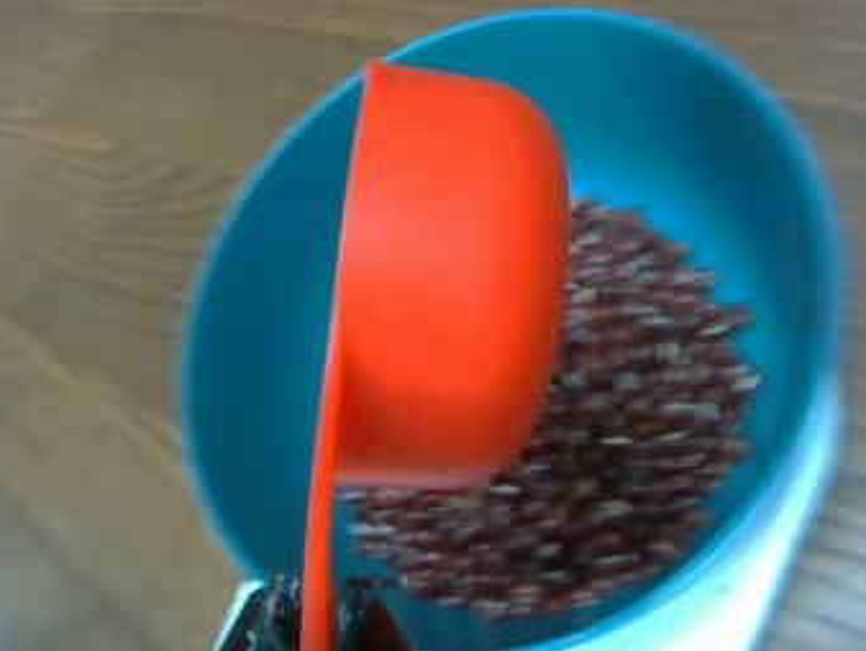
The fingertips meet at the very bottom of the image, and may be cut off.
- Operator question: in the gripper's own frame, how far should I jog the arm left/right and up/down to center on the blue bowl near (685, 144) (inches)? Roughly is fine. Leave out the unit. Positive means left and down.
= [-4, -1]
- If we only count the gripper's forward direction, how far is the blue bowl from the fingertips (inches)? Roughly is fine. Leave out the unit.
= 6
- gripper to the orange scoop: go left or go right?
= right
